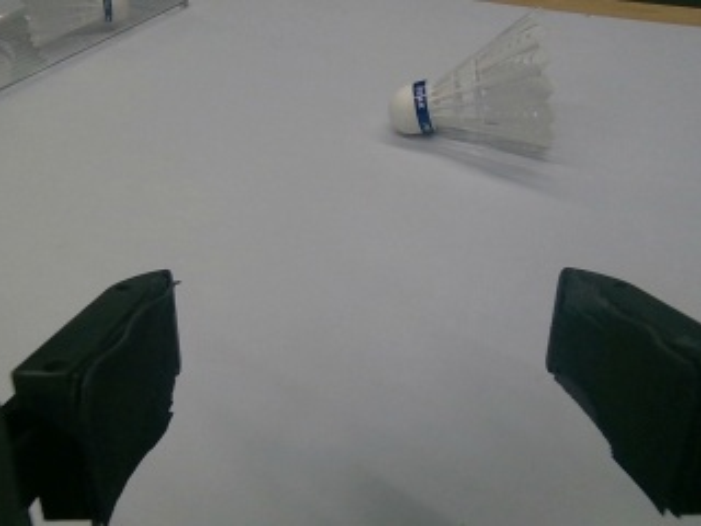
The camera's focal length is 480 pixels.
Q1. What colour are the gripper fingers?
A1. Black

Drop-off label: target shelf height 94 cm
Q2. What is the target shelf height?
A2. The target shelf height is 94 cm.

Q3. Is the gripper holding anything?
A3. No, it's empty

Q4. The spot at 62,393 or the spot at 524,413, which one's closer?
A4. The spot at 62,393.

Q5. distance camera the spot at 244,494
Measure in cm. Round it.
A5. Around 13 cm.

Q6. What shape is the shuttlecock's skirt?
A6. It is shaped like a flared cone.

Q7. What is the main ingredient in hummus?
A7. Chickpeas

Q8. How much farther than the spot at 529,446 is the spot at 115,139 from the camera? Measure in cm. Round it.
A8. Looks like 13 cm.

Q9. What is the depth value of the shuttlecock @ 485,104? Measure in cm. Round it.
A9. Somewhere near 23 cm.

